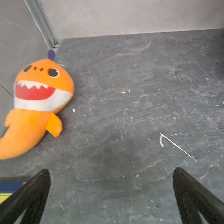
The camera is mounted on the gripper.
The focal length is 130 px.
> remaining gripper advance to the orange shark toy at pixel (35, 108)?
Roughly 15.0cm ahead of the tips.
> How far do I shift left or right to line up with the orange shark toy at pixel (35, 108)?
From here, 14.2cm to the left.
